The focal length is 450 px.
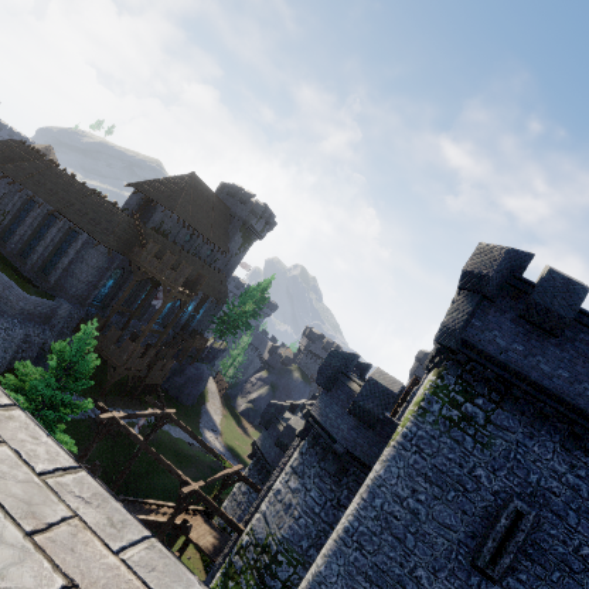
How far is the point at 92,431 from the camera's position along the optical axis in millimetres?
34924

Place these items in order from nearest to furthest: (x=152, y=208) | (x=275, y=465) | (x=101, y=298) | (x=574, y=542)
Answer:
(x=574, y=542) → (x=275, y=465) → (x=101, y=298) → (x=152, y=208)

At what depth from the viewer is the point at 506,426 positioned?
14558 mm

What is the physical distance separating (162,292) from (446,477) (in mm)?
33456

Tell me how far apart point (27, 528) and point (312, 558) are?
20.7m

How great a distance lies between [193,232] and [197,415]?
24075 mm

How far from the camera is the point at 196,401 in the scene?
206 feet

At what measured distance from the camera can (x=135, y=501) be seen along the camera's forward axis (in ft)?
94.3

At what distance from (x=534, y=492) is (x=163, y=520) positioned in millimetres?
19188

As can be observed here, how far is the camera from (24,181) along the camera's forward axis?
4350 centimetres

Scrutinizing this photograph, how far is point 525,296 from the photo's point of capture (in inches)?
580

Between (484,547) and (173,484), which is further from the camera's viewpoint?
(173,484)

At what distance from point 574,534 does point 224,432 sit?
2035 inches

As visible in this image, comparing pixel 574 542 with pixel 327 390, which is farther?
pixel 327 390

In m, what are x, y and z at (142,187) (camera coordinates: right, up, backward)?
(-17.02, 12.07, -51.17)

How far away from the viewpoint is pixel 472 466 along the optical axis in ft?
47.8

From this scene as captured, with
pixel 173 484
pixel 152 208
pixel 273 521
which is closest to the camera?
pixel 273 521

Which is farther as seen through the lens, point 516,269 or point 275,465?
point 275,465

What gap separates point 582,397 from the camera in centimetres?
1376

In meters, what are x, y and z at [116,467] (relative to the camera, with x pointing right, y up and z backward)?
(-13.33, -13.01, -35.32)

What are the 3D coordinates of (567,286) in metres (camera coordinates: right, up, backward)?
(8.64, 0.26, -14.00)

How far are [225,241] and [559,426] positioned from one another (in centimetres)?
5324

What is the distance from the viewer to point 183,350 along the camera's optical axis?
56575mm
